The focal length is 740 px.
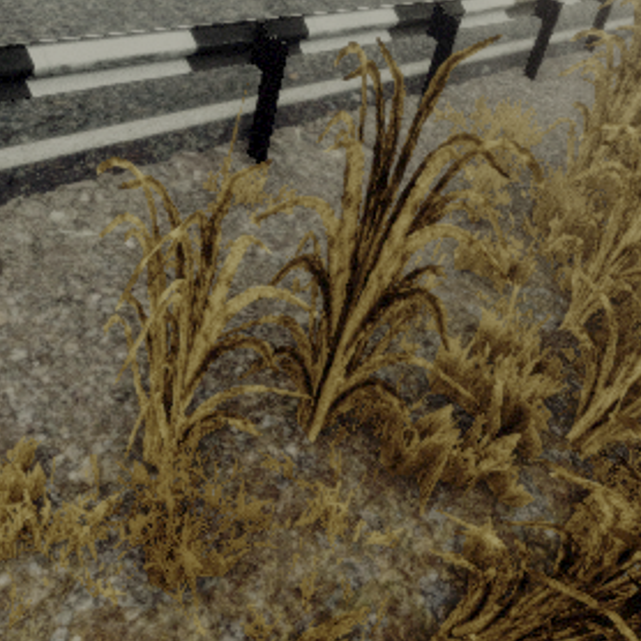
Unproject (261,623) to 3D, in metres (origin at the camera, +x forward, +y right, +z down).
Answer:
(2.79, -0.18, 1.01)

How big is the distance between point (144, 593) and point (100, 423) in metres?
0.79

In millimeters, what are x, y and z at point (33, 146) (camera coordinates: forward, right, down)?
(4565, -1687, -1072)

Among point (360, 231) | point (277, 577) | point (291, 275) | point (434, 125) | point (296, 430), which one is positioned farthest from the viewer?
point (434, 125)

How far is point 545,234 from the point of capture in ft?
17.4

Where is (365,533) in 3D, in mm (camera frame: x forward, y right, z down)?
(3250, 211, 856)

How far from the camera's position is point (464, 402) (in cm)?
384

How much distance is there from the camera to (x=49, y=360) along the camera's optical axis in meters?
3.62

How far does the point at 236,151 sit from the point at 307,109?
2.95 feet

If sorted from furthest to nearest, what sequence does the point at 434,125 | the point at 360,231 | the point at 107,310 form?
the point at 434,125 > the point at 107,310 > the point at 360,231

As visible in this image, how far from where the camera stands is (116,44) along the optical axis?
414 cm

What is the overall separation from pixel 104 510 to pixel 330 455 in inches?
37.1

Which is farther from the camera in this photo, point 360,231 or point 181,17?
point 181,17

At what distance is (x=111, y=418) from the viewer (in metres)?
3.45

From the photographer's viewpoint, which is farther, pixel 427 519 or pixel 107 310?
pixel 107 310

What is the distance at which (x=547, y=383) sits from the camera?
3641mm

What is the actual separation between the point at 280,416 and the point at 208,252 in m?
1.29

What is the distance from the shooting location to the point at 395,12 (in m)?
5.69

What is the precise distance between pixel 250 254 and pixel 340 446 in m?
1.42

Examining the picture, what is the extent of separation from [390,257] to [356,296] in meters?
0.30

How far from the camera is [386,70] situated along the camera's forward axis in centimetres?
663

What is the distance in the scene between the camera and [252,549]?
123 inches

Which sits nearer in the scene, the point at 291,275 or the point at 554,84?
the point at 291,275
